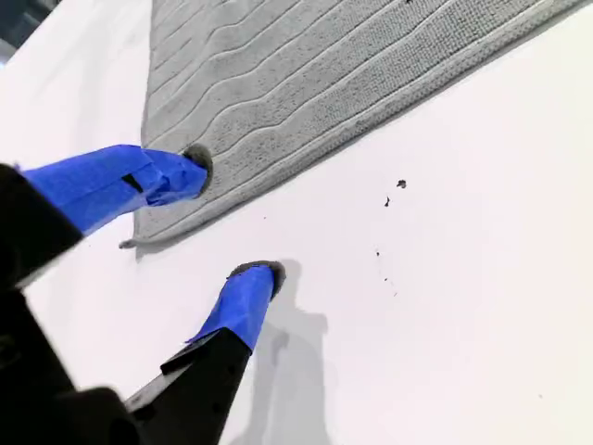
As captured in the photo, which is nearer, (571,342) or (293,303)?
(571,342)

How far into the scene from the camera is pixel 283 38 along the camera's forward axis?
0.749ft

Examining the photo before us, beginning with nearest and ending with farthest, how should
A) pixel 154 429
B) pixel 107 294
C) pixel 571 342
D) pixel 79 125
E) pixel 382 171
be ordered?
1. pixel 154 429
2. pixel 571 342
3. pixel 382 171
4. pixel 107 294
5. pixel 79 125

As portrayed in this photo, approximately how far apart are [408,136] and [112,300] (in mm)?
175

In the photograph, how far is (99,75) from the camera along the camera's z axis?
37.5 centimetres

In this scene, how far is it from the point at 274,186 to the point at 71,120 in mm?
275

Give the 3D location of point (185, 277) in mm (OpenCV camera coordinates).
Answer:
(-55, 27, 203)

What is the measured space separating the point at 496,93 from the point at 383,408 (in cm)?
11.4

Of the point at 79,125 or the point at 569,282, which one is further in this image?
the point at 79,125

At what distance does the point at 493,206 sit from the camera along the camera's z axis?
0.443ft

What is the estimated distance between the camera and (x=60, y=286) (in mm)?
266

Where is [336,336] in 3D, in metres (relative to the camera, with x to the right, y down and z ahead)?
(0.013, 0.041, 0.150)

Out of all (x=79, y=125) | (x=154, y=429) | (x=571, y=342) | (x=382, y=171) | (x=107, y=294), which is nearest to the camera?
(x=154, y=429)

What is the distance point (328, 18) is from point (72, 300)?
0.707 feet

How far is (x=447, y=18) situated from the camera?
169 millimetres

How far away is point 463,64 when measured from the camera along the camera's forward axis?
159mm

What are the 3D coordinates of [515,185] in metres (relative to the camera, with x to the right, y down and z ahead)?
(0.068, -0.012, 0.133)

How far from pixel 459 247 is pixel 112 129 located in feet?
0.92

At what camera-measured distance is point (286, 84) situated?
0.701 ft

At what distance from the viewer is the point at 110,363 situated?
0.21 meters

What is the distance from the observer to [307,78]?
0.681ft

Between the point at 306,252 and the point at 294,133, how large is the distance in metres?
0.06

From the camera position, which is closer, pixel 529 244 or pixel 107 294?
pixel 529 244
